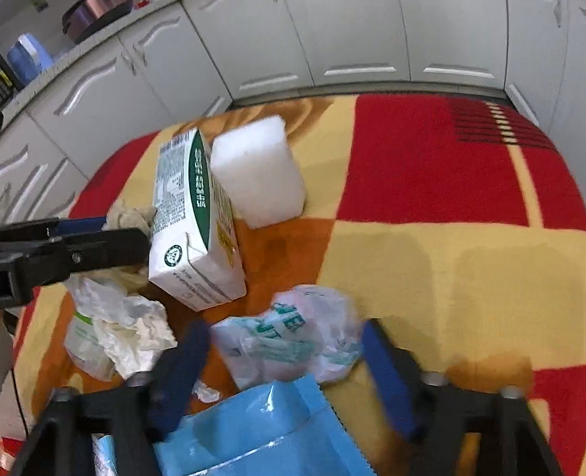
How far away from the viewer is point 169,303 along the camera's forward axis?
0.170 m

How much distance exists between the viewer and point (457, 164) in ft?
0.544

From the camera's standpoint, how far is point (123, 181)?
11.83 inches

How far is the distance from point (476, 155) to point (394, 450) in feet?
0.628

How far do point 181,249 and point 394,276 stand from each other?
0.351ft

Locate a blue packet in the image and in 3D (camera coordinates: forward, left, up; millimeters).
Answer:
(270, 443), at (78, 7, -71)

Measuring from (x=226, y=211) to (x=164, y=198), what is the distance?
0.040 metres

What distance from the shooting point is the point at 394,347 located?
0.090m

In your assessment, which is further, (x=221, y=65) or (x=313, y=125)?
(x=221, y=65)

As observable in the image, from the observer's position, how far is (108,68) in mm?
665

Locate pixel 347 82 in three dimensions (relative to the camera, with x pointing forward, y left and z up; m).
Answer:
(1.172, -0.264, 0.739)

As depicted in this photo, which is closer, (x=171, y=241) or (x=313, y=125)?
(x=171, y=241)

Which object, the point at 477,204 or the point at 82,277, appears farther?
the point at 477,204

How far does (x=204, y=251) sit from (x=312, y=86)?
1.360 m

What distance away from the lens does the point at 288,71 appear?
3.916 ft

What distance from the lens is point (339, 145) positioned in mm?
207

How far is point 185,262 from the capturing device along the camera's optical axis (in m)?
0.118

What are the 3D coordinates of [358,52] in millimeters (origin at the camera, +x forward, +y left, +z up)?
(1022, -297, 825)
